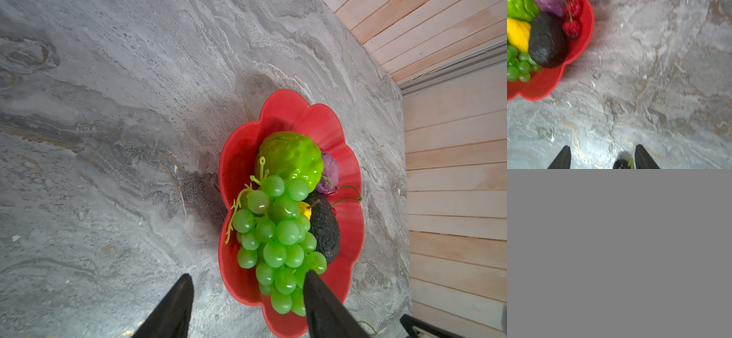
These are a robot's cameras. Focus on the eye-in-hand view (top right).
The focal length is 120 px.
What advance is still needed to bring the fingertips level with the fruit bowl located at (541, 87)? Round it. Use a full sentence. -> To be level with the fruit bowl located at (541, 87), the gripper must still advance 10 centimeters.
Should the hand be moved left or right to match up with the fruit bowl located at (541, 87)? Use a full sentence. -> To line up with the fruit bowl located at (541, 87), the gripper must shift left.
